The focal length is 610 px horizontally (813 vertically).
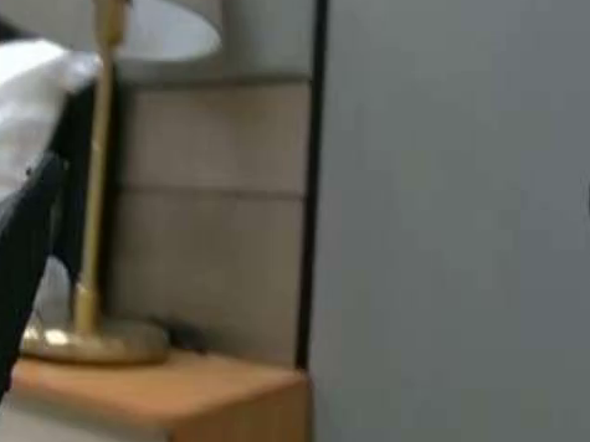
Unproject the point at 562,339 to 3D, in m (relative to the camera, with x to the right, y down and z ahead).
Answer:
(0.310, 0.103, 0.709)

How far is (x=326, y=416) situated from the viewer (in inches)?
33.15

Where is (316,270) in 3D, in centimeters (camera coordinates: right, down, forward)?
(3.0, 5.1, 85.9)

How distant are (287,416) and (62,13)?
1.801ft

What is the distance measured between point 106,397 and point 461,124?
0.489 meters

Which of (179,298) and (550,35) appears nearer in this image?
(550,35)

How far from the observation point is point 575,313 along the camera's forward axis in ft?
2.310

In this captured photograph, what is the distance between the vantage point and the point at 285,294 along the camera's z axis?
878mm

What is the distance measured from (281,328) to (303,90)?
0.856 feet

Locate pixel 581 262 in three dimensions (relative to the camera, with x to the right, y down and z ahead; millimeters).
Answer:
(331, 36, 703)

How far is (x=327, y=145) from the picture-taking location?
2.813ft

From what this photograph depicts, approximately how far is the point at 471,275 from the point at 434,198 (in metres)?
0.087

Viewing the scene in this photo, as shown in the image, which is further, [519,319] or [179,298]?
[179,298]

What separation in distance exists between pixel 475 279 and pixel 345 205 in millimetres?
189

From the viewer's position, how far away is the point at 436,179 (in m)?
0.784

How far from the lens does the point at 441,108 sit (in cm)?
78.5

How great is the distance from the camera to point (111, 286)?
3.372ft

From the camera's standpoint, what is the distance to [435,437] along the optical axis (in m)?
0.771

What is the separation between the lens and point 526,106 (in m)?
0.738

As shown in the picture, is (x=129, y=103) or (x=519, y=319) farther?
(x=129, y=103)

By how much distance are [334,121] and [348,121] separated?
0.067ft
